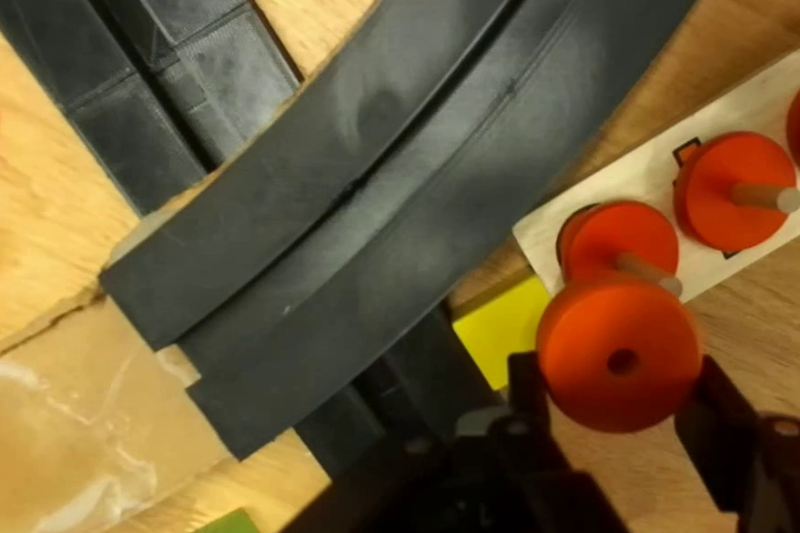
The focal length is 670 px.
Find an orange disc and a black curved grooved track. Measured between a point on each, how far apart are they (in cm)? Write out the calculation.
Orange disc: at (617, 327), depth ≈ 15.5 cm
Black curved grooved track: at (297, 173), depth ≈ 17.4 cm
Gap in the image plane ≈ 8.9 cm
Depth gap = 17.4 - 15.5 = 1.9 cm
Distance = √(gap in the image plane² + depth gap²) = √(8.9² + 1.9²) = 9.1 cm
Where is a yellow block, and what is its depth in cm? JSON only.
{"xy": [495, 330], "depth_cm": 21.9}
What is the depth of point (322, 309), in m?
0.182
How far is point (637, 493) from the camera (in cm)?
25.8
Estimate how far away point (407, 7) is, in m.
0.168
